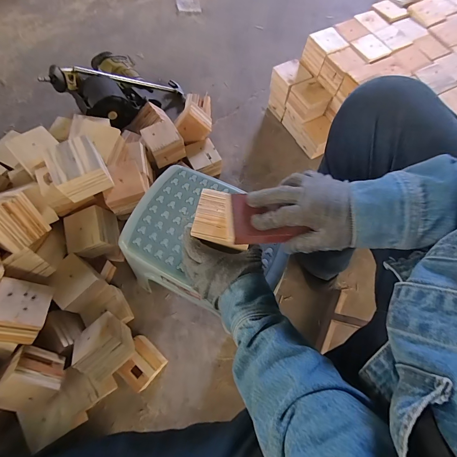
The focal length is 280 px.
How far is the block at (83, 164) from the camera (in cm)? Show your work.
Edges: (63, 141), (89, 197)
True span ≈ 13.2 cm
Apparent span = sqrt((89 - 63)^2 + (197 - 141)^2) = 62 px
Depth = focal length * true span / apparent span = 280 * 13.2 / 62 = 59.6 cm
